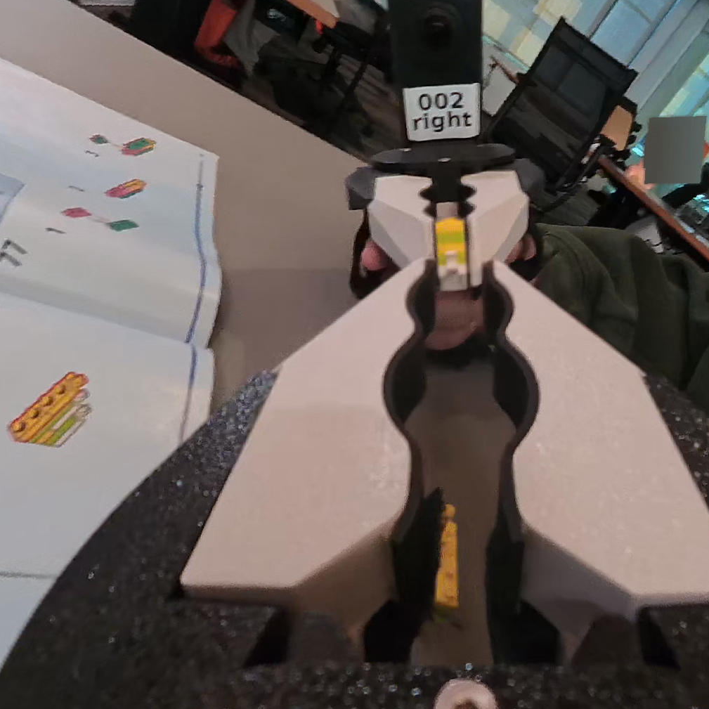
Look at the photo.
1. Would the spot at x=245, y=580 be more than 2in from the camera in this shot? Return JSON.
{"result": true}
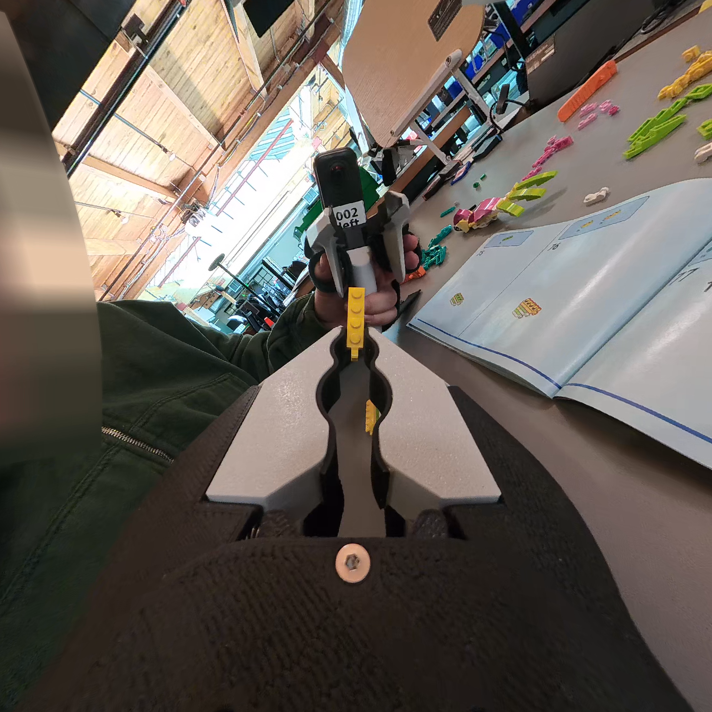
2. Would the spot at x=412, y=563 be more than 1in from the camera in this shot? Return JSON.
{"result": true}
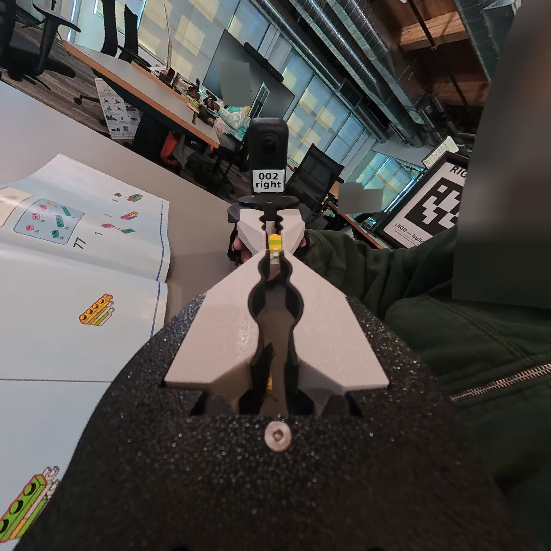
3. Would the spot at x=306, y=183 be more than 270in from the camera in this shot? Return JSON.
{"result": false}
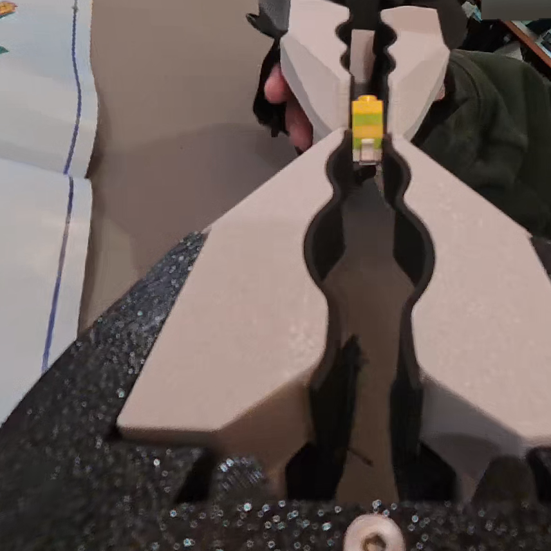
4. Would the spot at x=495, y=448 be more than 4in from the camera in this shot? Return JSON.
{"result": false}
